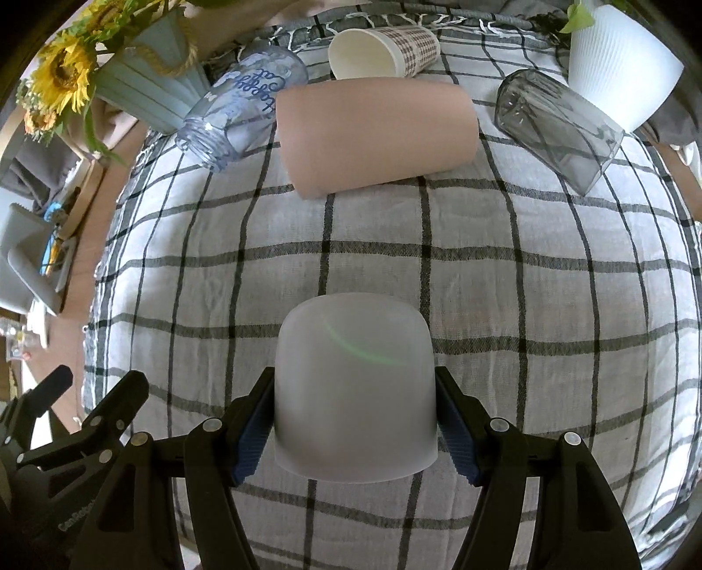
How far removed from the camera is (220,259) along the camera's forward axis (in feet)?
0.579

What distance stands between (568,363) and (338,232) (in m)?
0.163

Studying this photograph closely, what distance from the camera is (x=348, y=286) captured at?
0.505ft

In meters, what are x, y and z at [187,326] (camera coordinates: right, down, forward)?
(-0.123, 0.019, 0.170)

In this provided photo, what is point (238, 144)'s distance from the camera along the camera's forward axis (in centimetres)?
17.9

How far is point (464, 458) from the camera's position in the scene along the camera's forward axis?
68 mm

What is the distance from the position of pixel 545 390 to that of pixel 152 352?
0.278 m

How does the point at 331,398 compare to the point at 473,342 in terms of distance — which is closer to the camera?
the point at 331,398

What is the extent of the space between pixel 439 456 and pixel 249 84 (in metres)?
0.285

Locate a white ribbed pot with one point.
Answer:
[619, 62]

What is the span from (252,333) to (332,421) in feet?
0.321

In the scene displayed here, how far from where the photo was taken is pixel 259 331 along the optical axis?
0.519 feet

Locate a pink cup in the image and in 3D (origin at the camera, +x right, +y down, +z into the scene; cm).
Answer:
[377, 136], at (1.2, -8.3, 11.8)

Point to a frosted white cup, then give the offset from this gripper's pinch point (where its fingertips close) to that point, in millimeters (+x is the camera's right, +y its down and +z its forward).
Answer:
(356, 390), offset (-1, -8, -45)

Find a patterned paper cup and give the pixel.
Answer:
(382, 51)

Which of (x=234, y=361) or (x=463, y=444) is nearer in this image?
(x=463, y=444)

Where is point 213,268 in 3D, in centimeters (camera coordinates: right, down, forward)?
(-10.3, -2.3, 17.6)

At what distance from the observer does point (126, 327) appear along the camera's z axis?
185 millimetres

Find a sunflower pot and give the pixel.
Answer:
(145, 83)

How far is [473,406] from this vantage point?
8.1 cm

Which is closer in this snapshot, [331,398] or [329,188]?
[331,398]

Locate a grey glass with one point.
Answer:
(557,127)

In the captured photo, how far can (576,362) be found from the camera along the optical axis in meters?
0.117
